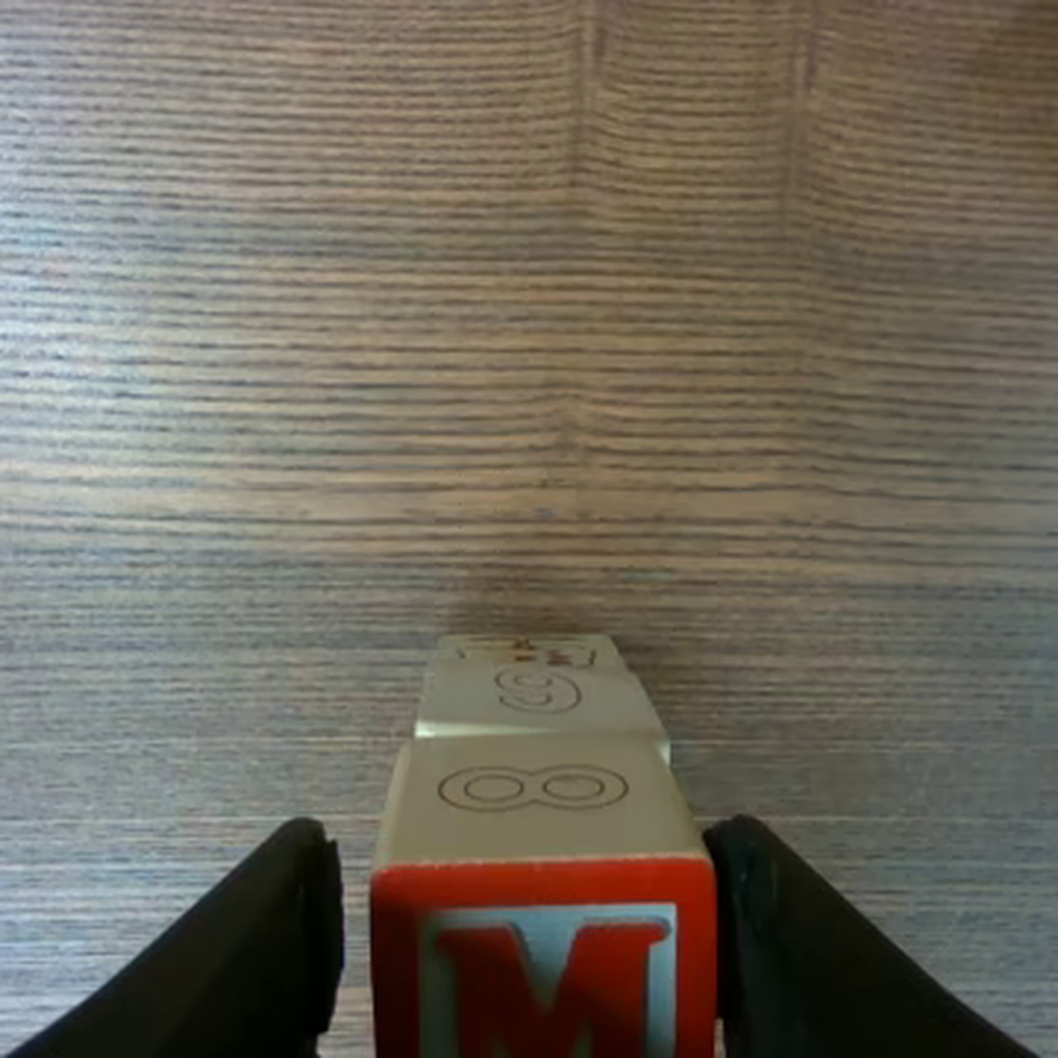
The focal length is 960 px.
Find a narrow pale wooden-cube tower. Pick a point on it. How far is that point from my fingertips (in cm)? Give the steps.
Where the fingertips would meet: at (521, 869), depth ≈ 9.5 cm
Narrow pale wooden-cube tower: at (545, 891), depth ≈ 8.0 cm
Forward = object depth - fingertip depth = 8.0 - 9.5 = -1.5 cm
Right of the fingertips ≈ 0.2 cm
Down from the fingertips ≈ -0.3 cm
Distance = sqrt(forward^2 + right^2 + down^2) = sqrt((-1.5)^2 + 0.2^2 + (-0.3)^2) = 1.5 cm
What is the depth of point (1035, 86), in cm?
16.1
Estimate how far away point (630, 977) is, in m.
0.081
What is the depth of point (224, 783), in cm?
17.2
